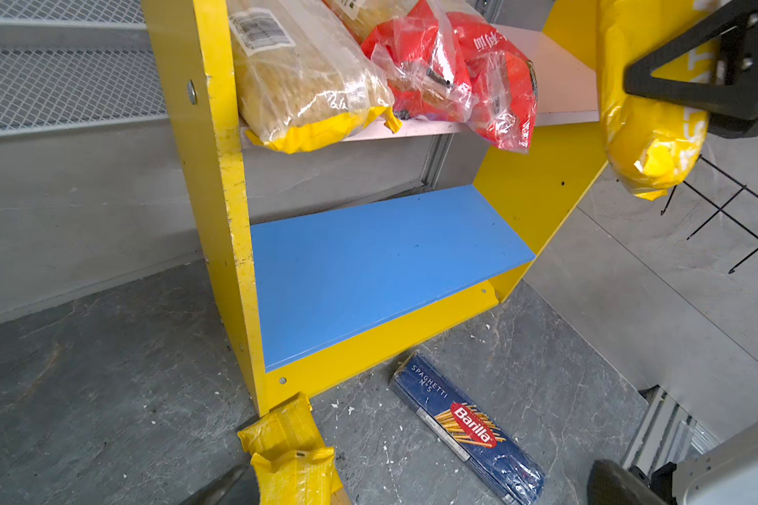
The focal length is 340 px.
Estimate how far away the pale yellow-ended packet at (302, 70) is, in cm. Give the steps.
Real span ~ 6.6 cm
Opposite edges: (235, 79), (372, 62)
Apparent span = sqrt((372 - 235)**2 + (79 - 62)**2) = 138 px
Depth = focal length * real span / apparent span = 340 * 6.6 / 138 = 16.3 cm
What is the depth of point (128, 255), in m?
0.526
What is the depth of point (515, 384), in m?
0.630
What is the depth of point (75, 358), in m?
0.442
